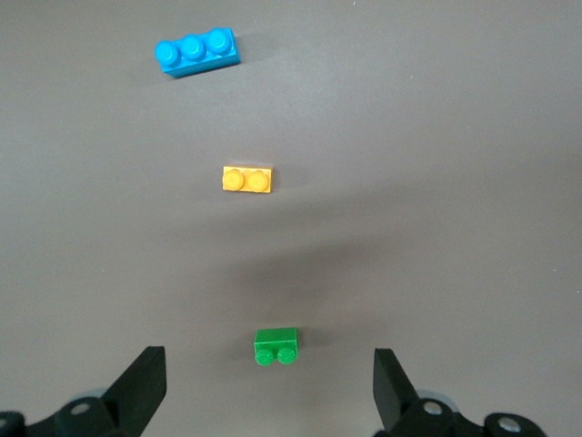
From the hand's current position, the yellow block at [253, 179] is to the left.
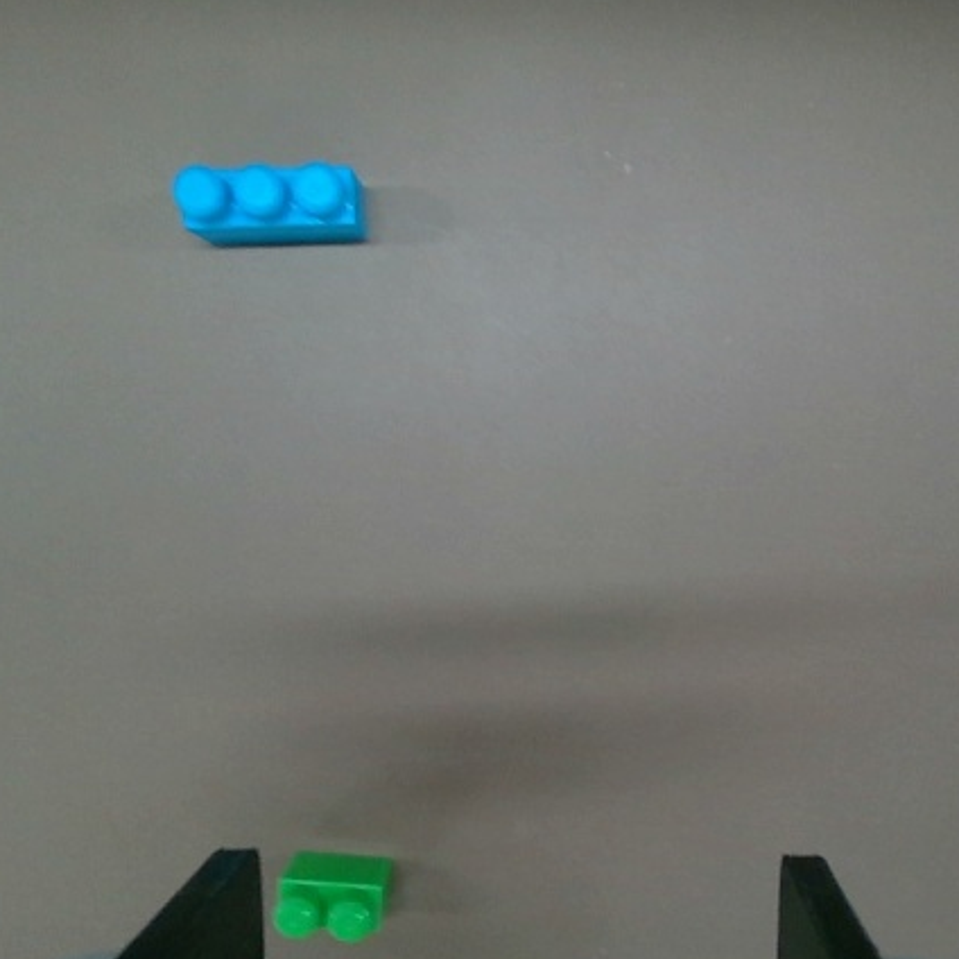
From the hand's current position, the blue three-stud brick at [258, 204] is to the left.
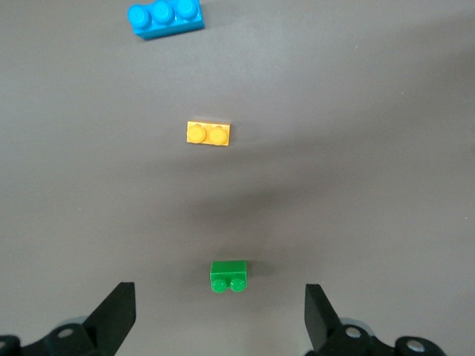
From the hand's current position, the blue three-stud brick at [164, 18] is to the left.
